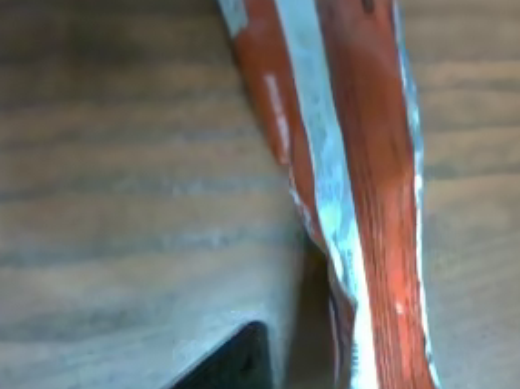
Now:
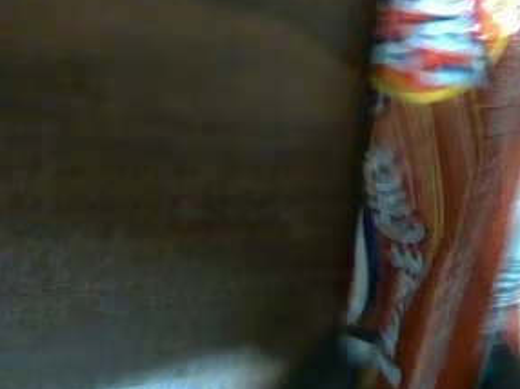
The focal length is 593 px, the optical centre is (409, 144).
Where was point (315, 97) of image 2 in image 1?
[287, 271]
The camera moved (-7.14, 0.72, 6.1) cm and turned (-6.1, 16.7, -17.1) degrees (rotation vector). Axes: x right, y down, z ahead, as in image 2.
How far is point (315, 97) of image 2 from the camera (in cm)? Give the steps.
Same point in image 1: (287, 271)
Lens distortion: small
Corrected for the turn = (287, 271) rotated by (6.1, -16.7, 17.1) degrees = (68, 145)
Parallax in x = 68 − 315 = -247 px
Pixels from centre = 68 − 409 = -341 px
Depth = (focal length × move right − pixels from centre × move ahead) / parallax = (593 × (-7.14) − (-341) × 6.1) / (-247) = (-4234.02 − (-2080.1)) / (-247) = -2153.92 / (-247) = 8.7 cm
